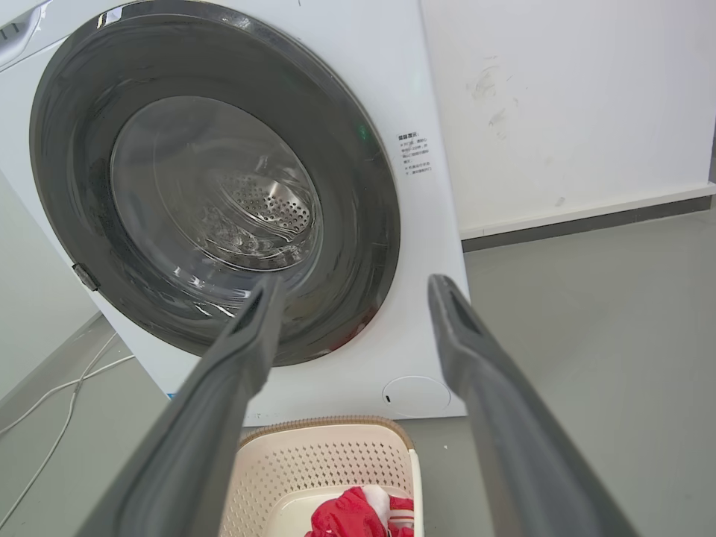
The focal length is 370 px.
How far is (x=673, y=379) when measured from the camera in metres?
0.62

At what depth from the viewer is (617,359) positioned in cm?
68.5

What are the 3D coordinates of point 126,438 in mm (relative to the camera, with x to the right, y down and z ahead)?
(-559, 409, 861)

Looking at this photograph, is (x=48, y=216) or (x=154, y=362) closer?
(x=48, y=216)

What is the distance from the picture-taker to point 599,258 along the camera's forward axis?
932mm

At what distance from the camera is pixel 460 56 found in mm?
856

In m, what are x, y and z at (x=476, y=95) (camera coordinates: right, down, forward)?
(0.287, -0.422, 0.894)

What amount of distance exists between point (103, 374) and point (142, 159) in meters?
0.96

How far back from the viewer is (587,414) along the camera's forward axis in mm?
617

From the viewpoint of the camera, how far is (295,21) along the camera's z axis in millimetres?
353

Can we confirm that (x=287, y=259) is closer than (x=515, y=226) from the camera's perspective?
Yes

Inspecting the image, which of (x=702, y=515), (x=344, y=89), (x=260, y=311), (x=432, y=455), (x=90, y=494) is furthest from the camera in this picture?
(x=90, y=494)

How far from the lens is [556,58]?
2.730ft

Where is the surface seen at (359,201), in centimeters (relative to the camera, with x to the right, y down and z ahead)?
(0.0, -7.4, 40.6)

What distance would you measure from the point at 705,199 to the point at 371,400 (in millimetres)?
1024

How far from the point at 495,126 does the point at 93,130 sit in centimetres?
85.1

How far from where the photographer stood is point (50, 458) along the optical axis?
880 millimetres

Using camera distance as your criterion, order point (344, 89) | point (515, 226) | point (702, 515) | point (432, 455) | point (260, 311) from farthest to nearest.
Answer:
point (515, 226)
point (432, 455)
point (702, 515)
point (344, 89)
point (260, 311)

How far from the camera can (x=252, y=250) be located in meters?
0.57

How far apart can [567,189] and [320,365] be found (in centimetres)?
80.9

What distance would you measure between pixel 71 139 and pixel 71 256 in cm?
18.0

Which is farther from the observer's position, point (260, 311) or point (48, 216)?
point (48, 216)

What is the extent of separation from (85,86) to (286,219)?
275 mm
